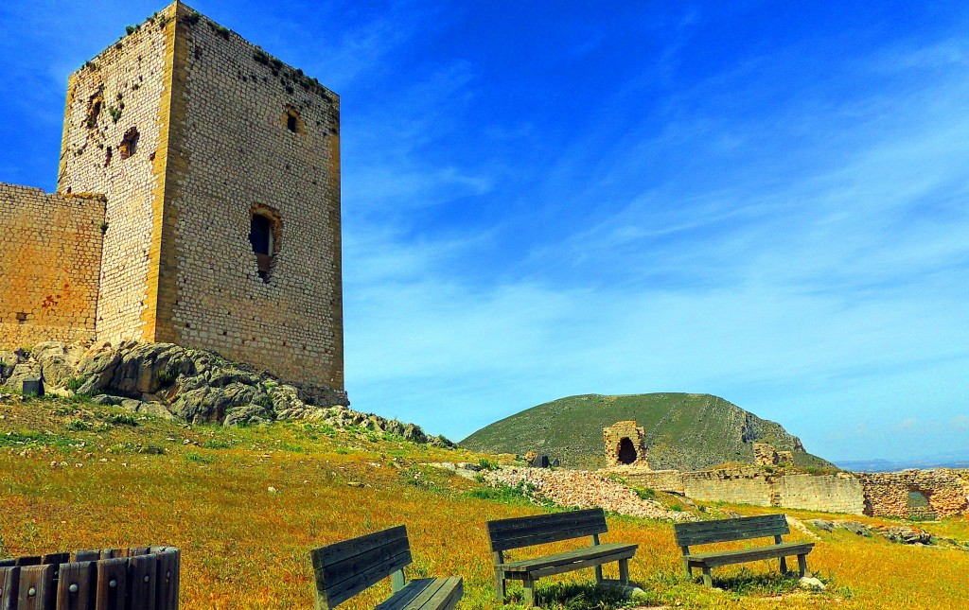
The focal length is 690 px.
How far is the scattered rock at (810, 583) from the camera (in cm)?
799.6
